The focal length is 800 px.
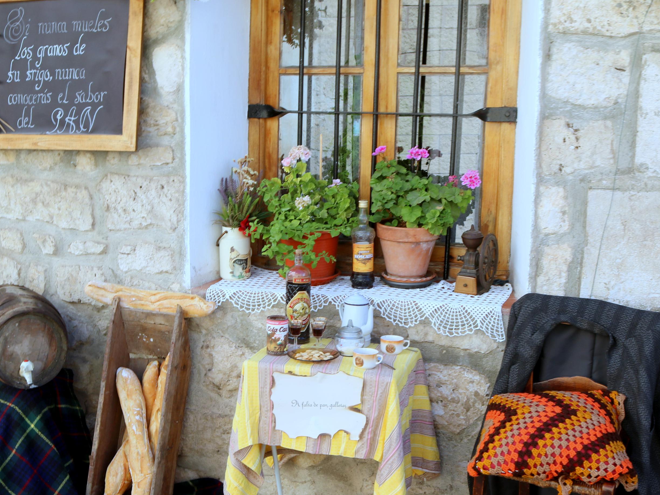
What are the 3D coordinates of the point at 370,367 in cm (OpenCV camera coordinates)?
(14, 43, 286)

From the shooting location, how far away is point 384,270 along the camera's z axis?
139 inches

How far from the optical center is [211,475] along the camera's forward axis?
3580 millimetres

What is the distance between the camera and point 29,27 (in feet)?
11.6

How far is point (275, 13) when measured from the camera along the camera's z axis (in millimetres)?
3692

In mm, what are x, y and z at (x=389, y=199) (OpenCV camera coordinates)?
(246, -198, 3378)

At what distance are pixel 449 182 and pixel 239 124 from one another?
3.30 feet

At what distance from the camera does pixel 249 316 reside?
11.1 feet

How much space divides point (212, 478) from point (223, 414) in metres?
0.32

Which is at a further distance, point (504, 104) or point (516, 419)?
point (504, 104)

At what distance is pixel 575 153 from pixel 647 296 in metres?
0.58

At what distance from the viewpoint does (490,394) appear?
3.14 metres

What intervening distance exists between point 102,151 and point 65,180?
0.79 ft

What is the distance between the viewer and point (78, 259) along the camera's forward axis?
3606 millimetres

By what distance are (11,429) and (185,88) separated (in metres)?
1.57

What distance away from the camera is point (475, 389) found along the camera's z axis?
10.3 feet

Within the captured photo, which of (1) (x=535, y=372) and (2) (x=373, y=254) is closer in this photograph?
(1) (x=535, y=372)

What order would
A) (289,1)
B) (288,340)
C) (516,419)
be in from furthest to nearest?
(289,1), (288,340), (516,419)

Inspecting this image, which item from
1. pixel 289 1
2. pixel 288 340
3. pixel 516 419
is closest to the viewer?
pixel 516 419

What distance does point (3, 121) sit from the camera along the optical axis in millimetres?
3604

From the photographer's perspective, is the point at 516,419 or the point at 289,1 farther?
the point at 289,1

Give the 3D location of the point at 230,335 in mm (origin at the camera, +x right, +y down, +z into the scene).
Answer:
(-428, 378, 3419)

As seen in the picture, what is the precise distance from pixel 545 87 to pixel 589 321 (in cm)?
86
